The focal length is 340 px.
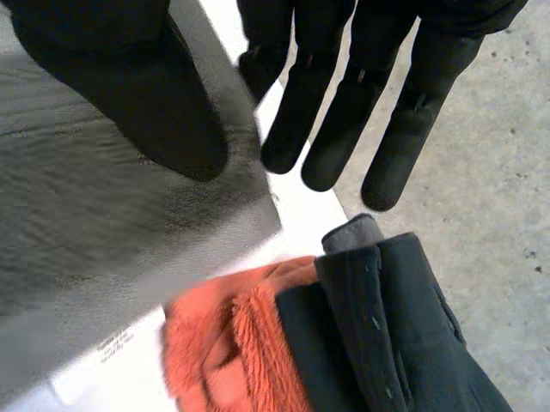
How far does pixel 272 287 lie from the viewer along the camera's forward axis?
0.163 meters

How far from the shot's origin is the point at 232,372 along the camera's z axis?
147 millimetres

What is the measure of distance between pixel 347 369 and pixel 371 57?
120 millimetres

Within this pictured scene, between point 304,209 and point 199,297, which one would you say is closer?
point 199,297

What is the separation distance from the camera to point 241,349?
0.500ft

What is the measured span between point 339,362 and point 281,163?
0.085 metres

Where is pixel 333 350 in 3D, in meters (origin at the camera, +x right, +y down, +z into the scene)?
(0.025, 0.062, 0.141)

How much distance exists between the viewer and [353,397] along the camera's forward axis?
0.435 feet

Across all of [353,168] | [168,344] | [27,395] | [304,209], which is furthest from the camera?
[353,168]

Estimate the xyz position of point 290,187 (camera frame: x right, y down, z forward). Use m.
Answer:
(0.021, -0.017, 0.379)

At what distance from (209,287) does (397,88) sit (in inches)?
17.17

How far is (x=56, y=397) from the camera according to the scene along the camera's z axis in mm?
112

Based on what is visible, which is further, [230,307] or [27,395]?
[230,307]

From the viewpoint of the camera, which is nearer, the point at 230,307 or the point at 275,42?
the point at 275,42

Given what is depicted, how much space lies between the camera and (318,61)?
0.416 ft

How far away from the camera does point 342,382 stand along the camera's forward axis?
135 mm

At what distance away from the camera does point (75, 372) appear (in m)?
0.120

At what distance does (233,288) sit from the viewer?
188 millimetres

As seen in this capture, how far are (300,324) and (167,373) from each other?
0.062 metres

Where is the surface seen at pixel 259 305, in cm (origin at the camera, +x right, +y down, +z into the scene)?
(-0.5, 4.7, 15.5)

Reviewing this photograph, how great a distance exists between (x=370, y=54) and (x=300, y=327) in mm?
113

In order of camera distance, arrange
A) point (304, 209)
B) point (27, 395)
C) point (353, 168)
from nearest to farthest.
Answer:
point (27, 395) → point (304, 209) → point (353, 168)

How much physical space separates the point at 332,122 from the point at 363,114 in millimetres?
12
